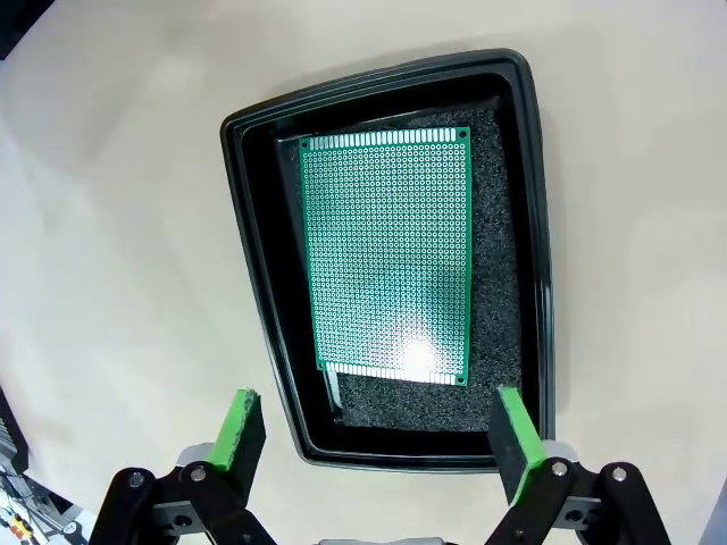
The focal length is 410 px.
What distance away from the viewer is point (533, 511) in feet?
0.243

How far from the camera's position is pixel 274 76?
0.638 ft

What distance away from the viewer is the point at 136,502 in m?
0.082

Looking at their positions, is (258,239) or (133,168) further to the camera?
(133,168)

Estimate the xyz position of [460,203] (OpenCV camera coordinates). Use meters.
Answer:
(0.042, -0.034, 0.173)

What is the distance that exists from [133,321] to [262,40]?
0.220 meters

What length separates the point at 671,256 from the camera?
0.157m

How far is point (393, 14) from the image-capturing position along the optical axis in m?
0.168

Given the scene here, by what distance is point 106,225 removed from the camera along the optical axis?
262 millimetres

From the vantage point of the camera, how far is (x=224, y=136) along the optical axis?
178 millimetres

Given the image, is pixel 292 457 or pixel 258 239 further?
pixel 292 457

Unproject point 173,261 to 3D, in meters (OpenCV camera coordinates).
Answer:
(-0.125, -0.013, 0.248)

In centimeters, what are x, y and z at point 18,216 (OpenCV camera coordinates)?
(-35.2, -6.7, 30.5)

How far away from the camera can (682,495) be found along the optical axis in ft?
0.593

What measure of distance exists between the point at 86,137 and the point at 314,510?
1.090ft

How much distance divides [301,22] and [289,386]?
0.632 feet

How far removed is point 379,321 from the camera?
200 millimetres

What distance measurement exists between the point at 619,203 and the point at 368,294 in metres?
0.129

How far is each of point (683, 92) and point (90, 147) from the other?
37.5 centimetres

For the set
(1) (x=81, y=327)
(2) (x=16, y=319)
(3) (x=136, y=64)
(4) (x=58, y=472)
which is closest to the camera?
(3) (x=136, y=64)

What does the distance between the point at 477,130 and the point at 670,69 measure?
0.346 feet

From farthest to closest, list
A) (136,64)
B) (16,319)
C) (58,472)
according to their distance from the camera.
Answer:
(58,472) > (16,319) > (136,64)

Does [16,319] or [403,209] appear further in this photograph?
[16,319]
